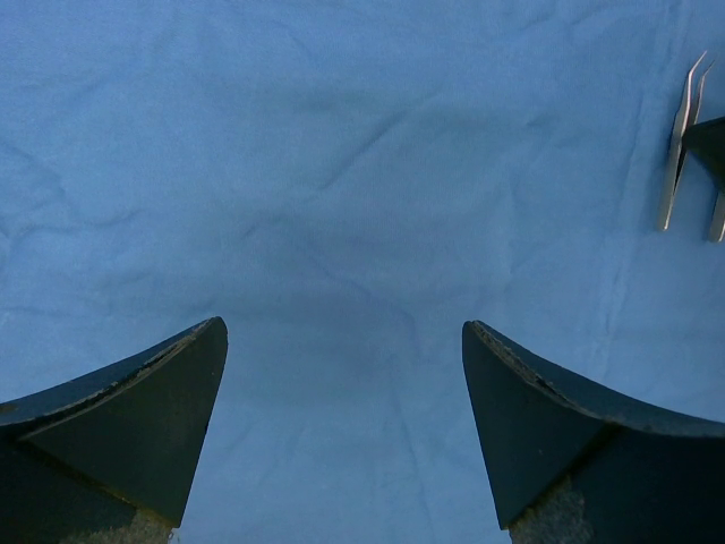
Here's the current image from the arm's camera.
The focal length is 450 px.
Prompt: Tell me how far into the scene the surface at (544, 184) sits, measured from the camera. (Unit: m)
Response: 0.293 m

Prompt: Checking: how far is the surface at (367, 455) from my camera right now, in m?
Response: 0.306 m

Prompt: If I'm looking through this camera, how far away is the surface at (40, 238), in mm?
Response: 238 mm

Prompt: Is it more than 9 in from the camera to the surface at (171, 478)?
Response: no

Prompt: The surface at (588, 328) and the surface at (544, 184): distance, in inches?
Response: 4.4 in

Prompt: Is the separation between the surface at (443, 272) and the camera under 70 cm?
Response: yes

